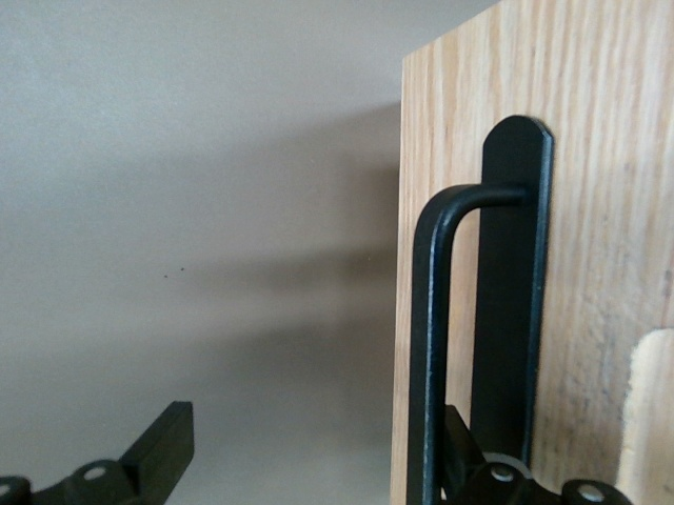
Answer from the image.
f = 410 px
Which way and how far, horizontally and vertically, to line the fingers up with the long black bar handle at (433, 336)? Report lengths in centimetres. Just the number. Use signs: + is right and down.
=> (+4.2, -3.3)
